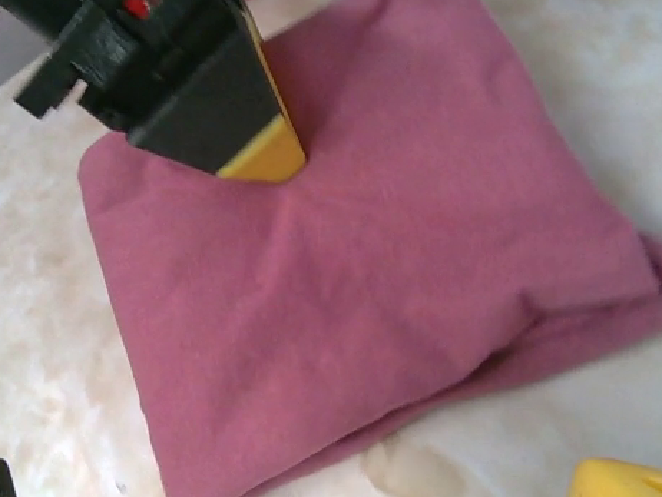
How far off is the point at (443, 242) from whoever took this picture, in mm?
221mm or so.
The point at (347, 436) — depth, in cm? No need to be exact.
It's 21cm away.
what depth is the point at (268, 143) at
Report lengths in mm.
Around 215mm.
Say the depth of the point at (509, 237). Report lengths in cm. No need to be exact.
About 22cm from the camera.
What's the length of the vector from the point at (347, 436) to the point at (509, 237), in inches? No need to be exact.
That's roughly 4in.
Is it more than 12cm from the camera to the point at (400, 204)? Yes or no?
Yes.
